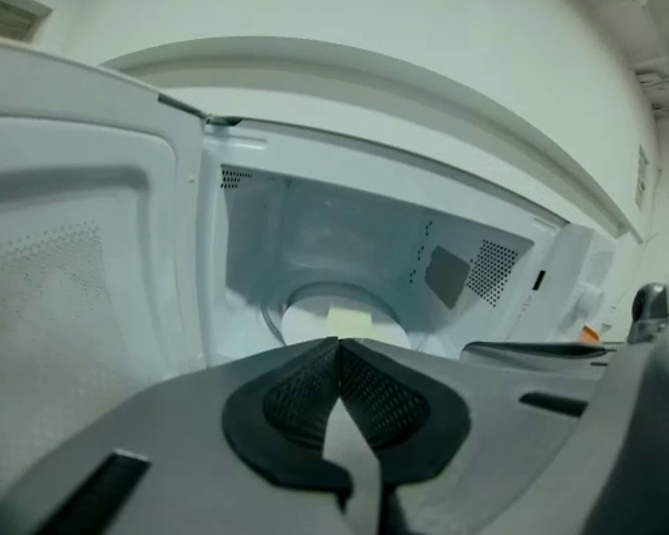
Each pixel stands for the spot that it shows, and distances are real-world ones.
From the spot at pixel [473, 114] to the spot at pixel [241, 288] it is 31 centimeters.
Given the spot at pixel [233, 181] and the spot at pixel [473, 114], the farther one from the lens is the spot at pixel [233, 181].
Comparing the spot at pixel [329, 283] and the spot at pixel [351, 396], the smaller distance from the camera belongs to the spot at pixel [351, 396].
